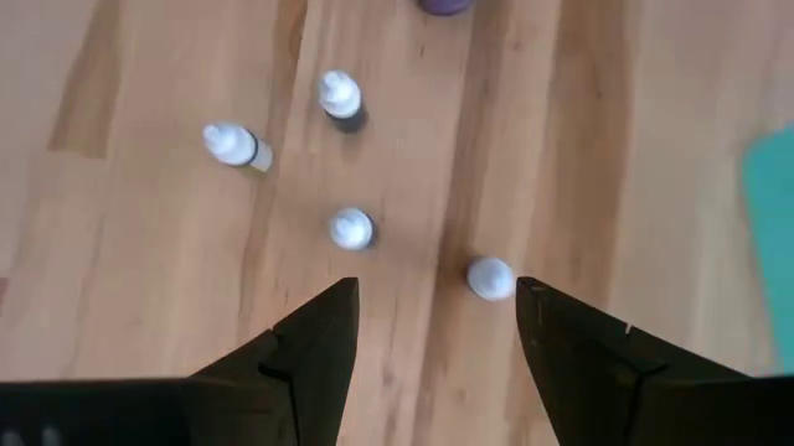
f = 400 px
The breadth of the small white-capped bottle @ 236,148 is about 1.7 cm.
